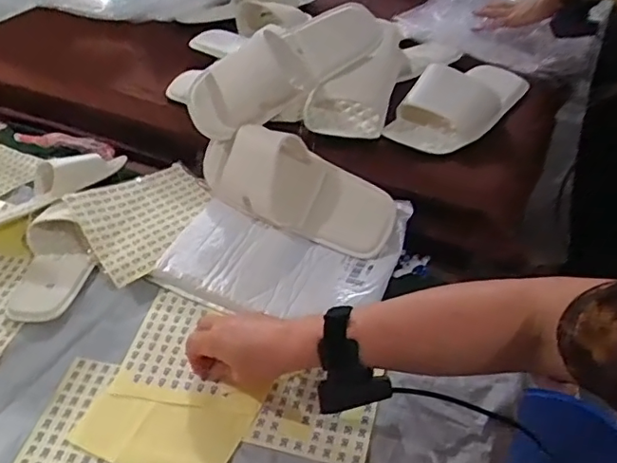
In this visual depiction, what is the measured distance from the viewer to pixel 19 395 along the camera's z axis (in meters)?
0.585

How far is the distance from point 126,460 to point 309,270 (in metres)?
0.284

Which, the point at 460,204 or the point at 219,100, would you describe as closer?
the point at 460,204

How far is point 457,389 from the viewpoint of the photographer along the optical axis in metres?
0.572

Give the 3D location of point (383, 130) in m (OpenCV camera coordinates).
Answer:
(0.100, -0.134, 0.749)

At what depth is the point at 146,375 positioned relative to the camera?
1.970 feet

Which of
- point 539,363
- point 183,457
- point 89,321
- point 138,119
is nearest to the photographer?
point 539,363

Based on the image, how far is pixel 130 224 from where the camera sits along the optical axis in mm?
734

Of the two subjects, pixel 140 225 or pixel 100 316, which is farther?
pixel 140 225

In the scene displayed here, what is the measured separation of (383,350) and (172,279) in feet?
0.968

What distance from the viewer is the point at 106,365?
0.610m

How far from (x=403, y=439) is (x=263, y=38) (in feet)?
1.630

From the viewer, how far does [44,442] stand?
0.543 m

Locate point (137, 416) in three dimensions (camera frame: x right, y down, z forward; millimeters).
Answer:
(-171, 184, 561)

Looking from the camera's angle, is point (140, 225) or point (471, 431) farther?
point (140, 225)

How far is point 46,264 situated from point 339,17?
1.656 feet

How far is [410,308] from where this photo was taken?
0.492m

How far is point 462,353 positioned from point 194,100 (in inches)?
18.67

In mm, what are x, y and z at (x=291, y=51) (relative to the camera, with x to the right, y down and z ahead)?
(-22, -241, 756)

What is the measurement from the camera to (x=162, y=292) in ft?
2.237

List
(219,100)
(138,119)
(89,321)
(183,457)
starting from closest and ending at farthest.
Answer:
(183,457) < (89,321) < (219,100) < (138,119)

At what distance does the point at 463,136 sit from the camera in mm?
744

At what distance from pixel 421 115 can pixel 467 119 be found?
0.204 feet
